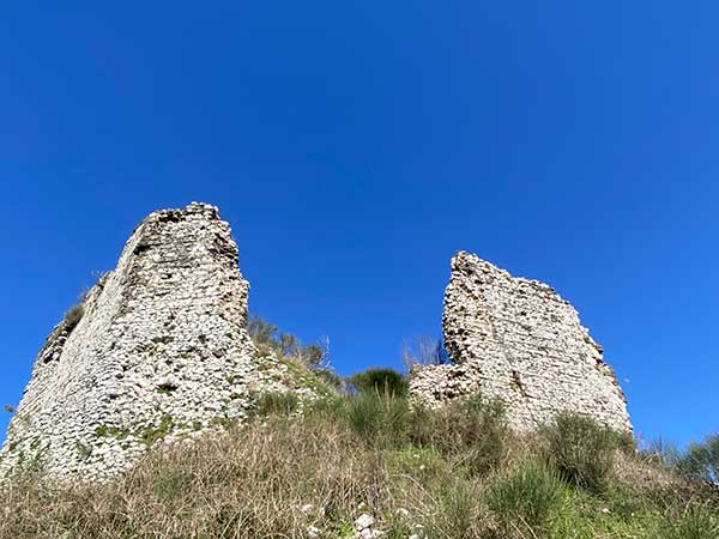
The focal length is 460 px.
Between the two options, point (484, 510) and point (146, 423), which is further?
point (146, 423)

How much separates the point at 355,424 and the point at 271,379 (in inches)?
116

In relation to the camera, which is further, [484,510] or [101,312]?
[101,312]

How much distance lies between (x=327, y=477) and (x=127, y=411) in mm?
5097

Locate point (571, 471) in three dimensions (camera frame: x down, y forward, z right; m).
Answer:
(2.62, 5.96, 2.75)

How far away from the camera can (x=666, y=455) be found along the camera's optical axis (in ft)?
24.5

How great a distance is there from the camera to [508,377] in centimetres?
1132

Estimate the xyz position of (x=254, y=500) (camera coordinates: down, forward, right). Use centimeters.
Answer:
(219, 435, -99)

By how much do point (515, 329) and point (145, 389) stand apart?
9.05 metres

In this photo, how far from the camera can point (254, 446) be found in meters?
5.52

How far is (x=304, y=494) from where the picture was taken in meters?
4.60

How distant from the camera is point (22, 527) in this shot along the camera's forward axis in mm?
4293

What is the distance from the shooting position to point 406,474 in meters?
5.21

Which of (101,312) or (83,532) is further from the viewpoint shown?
(101,312)

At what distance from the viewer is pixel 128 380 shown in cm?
859

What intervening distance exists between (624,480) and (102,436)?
26.2 ft

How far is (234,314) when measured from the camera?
33.0 ft

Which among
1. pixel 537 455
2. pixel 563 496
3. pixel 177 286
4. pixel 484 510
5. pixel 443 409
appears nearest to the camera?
pixel 484 510

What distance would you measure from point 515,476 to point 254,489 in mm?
2546

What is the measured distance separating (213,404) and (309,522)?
15.8ft

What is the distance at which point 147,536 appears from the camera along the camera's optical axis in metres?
4.01

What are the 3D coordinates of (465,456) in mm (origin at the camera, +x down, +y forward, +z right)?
(2415, 5906, 1366)

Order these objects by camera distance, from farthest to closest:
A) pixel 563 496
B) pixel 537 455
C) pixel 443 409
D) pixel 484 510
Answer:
pixel 443 409 → pixel 537 455 → pixel 563 496 → pixel 484 510
